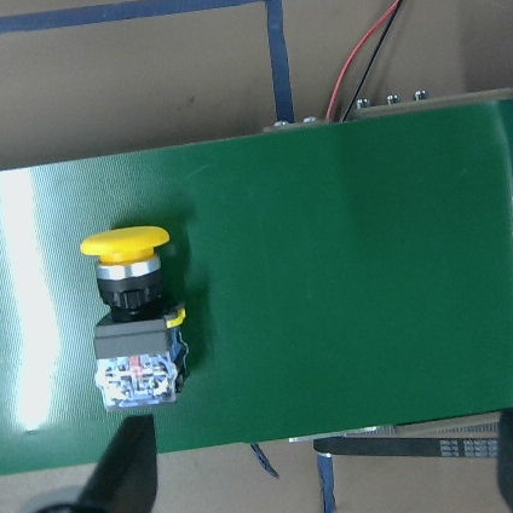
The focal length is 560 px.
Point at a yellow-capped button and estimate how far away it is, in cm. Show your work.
Location: (127, 246)
Edge pixels: (82, 252), (168, 240)
Size in the image = √((168 - 82)² + (252 - 240)²) = 87 px
Physical size ≈ 4.0 cm
Distance = focal length · physical size / size in the image = 560 · 4.0 / 87 = 25.7 cm
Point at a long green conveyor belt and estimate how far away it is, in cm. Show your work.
Location: (347, 264)
Edge pixels: (184, 146), (222, 443)
Size in the image = √((222 - 184)² + (443 - 146)²) = 299 px
Physical size ≈ 14.7 cm
Distance = focal length · physical size / size in the image = 560 · 14.7 / 299 = 27.5 cm
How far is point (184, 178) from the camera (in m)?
0.27
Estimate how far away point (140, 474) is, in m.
0.13
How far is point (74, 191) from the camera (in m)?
0.27
